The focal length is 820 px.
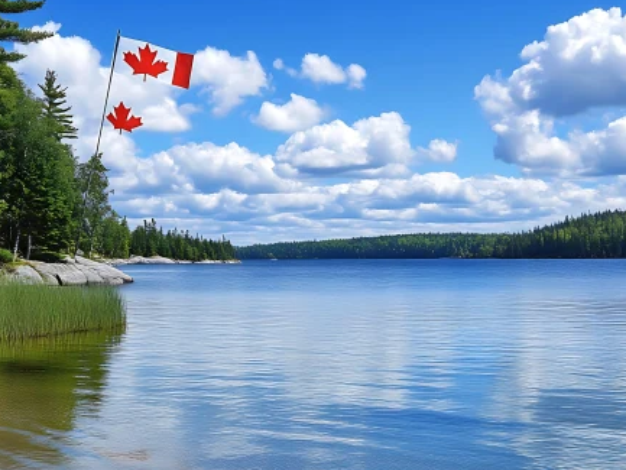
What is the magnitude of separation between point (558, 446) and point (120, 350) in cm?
1463

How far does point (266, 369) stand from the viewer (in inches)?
757

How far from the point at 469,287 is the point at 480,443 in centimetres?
6610

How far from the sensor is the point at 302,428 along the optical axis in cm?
1215

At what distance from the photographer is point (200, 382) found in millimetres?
17048

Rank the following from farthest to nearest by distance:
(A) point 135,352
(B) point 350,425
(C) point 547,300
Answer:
(C) point 547,300 > (A) point 135,352 > (B) point 350,425

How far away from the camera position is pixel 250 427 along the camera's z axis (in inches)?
484

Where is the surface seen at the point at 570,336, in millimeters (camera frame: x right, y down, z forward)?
(8706, 3428, 27440)

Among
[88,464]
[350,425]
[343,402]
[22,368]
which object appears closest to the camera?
[88,464]

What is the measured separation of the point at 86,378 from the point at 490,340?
13.7 m

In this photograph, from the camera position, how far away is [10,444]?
10731 millimetres

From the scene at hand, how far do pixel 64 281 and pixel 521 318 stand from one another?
39.1m

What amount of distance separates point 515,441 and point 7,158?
194 ft

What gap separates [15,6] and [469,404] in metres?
31.3

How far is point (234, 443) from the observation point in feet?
36.5

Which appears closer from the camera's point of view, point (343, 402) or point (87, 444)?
point (87, 444)

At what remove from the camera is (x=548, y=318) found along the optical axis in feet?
117

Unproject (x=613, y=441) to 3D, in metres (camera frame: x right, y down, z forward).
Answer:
(4.20, 2.89, 11.25)

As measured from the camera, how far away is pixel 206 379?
57.4 ft

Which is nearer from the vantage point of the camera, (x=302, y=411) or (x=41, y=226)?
(x=302, y=411)

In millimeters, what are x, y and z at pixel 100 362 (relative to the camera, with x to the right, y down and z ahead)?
(-5176, 3110, 20004)

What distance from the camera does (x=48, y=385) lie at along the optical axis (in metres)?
16.0

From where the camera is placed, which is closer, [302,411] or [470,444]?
[470,444]
